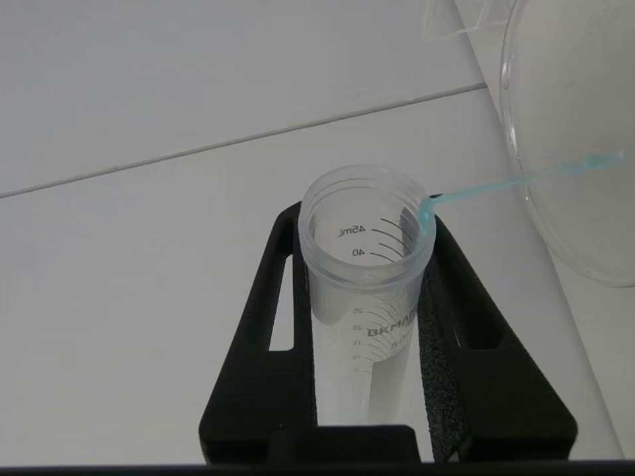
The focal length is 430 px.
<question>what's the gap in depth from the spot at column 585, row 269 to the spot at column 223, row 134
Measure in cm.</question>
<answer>It's 8.6 centimetres deeper.</answer>
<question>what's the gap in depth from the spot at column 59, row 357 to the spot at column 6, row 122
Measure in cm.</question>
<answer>It's 6.2 centimetres deeper.</answer>
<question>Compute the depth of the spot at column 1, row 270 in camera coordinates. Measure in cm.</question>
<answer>38.7 centimetres, roughly.</answer>
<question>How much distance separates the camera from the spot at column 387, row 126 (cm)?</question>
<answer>The depth is 40.2 centimetres.</answer>
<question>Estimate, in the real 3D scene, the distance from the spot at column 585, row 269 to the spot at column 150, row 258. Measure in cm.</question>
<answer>Somewhere around 36.1 centimetres.</answer>
